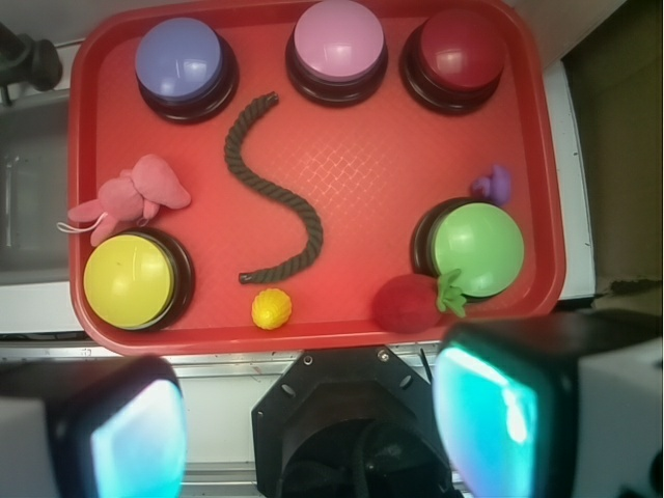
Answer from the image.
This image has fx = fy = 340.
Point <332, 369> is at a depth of 10.4 in.
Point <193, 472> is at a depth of 10.8 in.
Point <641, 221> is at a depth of 10.1 in.
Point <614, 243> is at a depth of 11.1 in.
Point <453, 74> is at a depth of 10.3 in.
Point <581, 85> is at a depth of 11.6 in.
